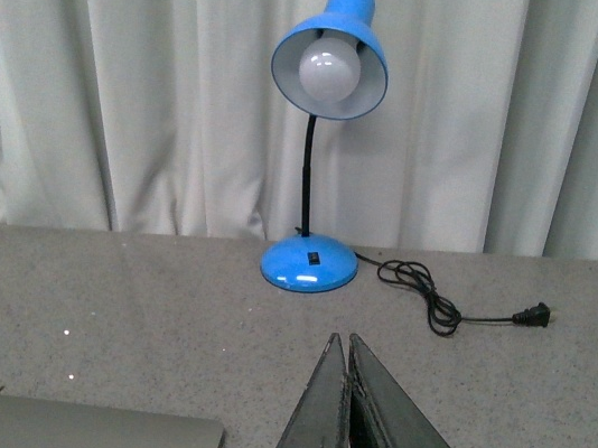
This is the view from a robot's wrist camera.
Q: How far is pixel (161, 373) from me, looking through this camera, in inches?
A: 17.9 in.
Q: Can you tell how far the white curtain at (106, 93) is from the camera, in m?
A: 0.639 m.
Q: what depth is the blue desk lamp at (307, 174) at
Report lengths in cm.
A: 61.8 cm.
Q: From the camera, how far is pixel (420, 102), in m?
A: 0.614 m.
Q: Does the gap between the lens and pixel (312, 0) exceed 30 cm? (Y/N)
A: Y.
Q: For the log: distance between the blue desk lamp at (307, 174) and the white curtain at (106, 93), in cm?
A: 30.9 cm.
